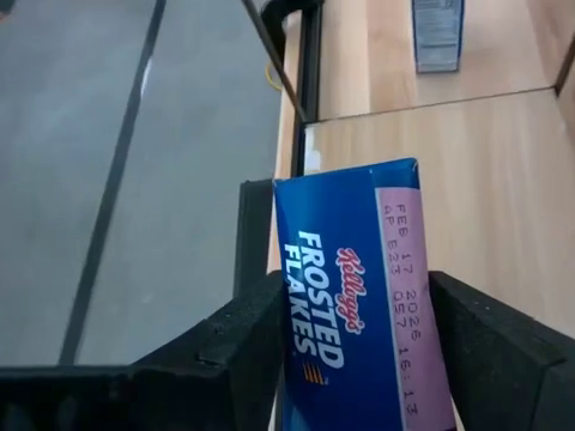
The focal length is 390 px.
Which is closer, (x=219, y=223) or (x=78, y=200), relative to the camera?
(x=219, y=223)

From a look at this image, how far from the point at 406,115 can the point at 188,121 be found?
1528mm

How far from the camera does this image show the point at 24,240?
173.8 centimetres

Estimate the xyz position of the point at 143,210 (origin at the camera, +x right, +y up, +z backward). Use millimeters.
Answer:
(-563, 21, -1580)

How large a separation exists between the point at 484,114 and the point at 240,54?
1.666 meters

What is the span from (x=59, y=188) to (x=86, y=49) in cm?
89.9

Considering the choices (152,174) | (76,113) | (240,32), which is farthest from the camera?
(76,113)

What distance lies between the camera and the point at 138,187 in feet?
5.390

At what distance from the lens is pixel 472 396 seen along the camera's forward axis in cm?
7.6

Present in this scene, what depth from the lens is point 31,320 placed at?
1.532 metres

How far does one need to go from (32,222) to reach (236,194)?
0.970 meters

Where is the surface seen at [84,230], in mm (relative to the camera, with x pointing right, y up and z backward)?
(-817, -61, -1643)

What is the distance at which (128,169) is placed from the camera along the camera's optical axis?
1709 millimetres

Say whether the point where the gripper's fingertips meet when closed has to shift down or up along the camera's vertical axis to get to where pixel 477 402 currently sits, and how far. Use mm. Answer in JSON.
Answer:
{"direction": "down", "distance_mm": 18}

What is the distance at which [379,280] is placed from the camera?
0.084 m

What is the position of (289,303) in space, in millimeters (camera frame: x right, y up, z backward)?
(1, -21, -91)

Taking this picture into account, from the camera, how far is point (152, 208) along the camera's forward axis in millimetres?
1565

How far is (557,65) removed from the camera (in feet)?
1.074

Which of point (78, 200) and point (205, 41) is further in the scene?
point (205, 41)

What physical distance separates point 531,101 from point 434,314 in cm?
26.4

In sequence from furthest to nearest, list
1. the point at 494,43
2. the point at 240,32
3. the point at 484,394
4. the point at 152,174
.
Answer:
1. the point at 240,32
2. the point at 152,174
3. the point at 494,43
4. the point at 484,394

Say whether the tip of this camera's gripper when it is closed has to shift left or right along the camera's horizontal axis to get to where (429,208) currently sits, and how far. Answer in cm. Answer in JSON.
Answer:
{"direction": "right", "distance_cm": 8.1}

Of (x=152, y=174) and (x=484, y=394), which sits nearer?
(x=484, y=394)

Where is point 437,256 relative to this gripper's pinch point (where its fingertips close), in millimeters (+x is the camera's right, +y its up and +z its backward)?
(81, -8, -144)

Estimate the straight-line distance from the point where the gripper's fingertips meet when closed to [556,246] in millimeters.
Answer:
193

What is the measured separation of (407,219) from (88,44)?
8.555ft

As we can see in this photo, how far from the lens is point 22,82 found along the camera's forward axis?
7.539ft
